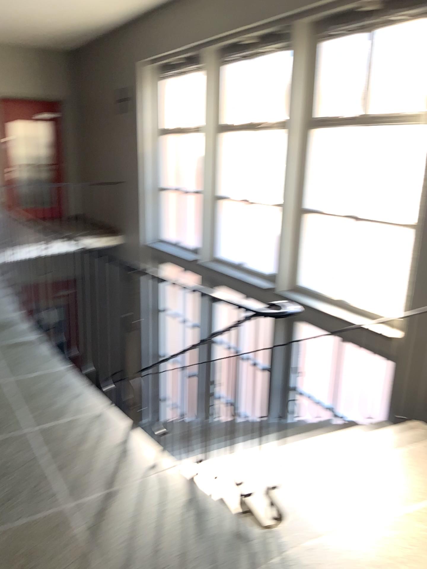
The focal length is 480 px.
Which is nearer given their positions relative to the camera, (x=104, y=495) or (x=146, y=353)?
(x=104, y=495)

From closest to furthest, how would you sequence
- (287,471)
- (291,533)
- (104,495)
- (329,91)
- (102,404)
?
1. (291,533)
2. (104,495)
3. (287,471)
4. (102,404)
5. (329,91)

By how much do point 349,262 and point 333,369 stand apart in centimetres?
110

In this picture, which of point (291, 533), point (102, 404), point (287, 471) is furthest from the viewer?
point (102, 404)

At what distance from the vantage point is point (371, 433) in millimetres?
2990

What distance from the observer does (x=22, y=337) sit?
12.4ft

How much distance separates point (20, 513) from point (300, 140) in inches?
157

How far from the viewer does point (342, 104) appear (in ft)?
14.9

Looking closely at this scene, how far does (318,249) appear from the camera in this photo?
4770 mm

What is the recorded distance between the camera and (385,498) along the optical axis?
2.11m

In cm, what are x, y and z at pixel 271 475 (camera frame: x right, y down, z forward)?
(27, 93, 229)

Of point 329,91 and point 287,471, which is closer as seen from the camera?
point 287,471

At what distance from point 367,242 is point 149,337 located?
2.73 metres

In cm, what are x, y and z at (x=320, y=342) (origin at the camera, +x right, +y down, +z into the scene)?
(108, 61, 484)

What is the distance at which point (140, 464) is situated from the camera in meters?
2.30

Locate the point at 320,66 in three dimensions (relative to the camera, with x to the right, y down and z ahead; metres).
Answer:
(1.04, -2.12, 4.66)

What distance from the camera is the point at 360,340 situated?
4.46m

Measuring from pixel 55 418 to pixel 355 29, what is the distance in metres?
3.99

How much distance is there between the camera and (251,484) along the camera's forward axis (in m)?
2.21

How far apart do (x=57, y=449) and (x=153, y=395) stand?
545 millimetres

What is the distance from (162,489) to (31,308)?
2127 mm

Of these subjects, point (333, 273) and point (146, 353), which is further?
point (333, 273)

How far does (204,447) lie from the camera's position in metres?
2.86
